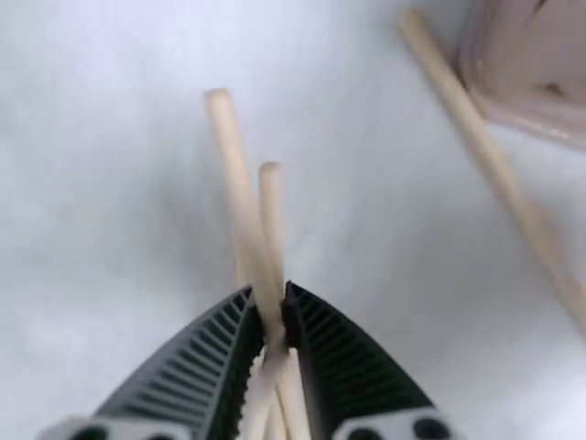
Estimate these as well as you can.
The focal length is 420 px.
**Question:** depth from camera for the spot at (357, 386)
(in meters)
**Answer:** 0.092 m

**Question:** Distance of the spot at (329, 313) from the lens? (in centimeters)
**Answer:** 11.7 cm

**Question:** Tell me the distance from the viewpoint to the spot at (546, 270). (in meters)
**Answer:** 0.145 m

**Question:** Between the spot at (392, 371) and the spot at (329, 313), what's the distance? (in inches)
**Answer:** 1.0 in

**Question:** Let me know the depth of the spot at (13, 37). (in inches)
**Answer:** 4.6 in

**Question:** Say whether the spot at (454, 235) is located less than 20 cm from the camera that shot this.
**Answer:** yep

